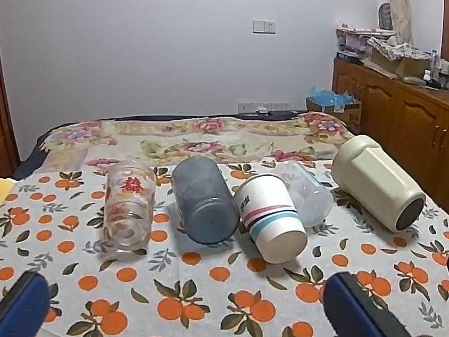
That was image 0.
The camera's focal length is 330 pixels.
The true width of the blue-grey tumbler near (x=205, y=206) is 6.4 centimetres.
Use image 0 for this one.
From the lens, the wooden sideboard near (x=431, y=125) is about 134.2 centimetres away.
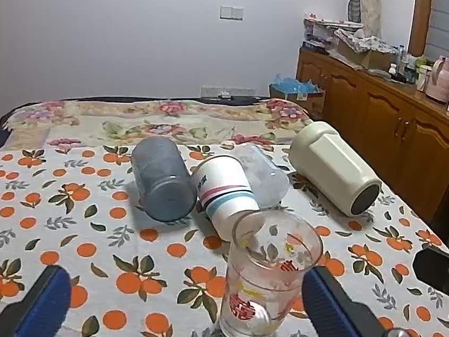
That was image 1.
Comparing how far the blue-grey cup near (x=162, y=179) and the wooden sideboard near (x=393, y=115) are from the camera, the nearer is the blue-grey cup.
